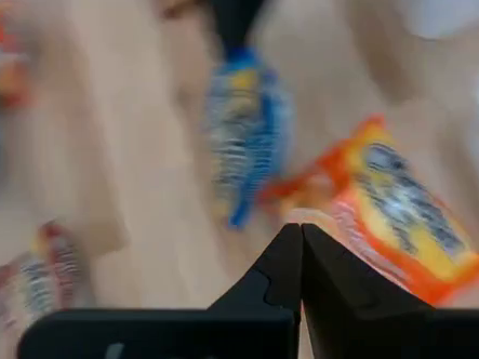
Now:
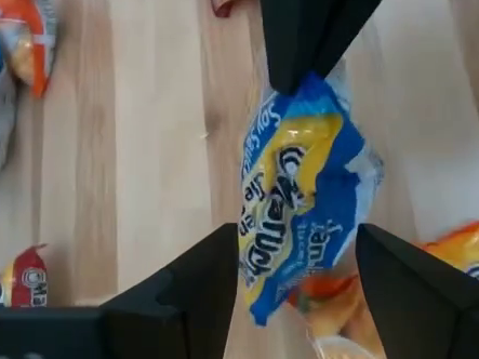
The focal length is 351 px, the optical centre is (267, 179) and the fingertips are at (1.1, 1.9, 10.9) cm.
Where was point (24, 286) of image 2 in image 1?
[53, 248]
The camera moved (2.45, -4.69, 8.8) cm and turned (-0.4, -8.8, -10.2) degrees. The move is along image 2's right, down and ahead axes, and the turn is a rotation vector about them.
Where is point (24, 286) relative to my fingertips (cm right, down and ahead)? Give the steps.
Same point in image 1: (53, 248)
Lens distortion: small
With the camera's turn undone = (53, 248) rotated by (0.4, 8.8, 10.2) degrees = (113, 209)
Disparity in x = 113 − 24 = 89 px
Pixels from centre = 113 − 267 = -154 px
Depth = (focal length × move right − pixels from centre × move ahead) ÷ disparity = (351 × 2.45 − (-154) × 8.8) ÷ 89 = (859.95 − (-1355.2)) ÷ 89 = 2215.15 ÷ 89 = 24.9 cm
Right of the camera ≈ -17.6 cm
Down from the camera ≈ 7.7 cm
From the fingertips = (right, down, depth) − fingertips = (-17.6, 7.7, 24.9) − (1.1, 1.9, 10.9) = (-18.7, 5.8, 14.0) cm
Between the fingers? no
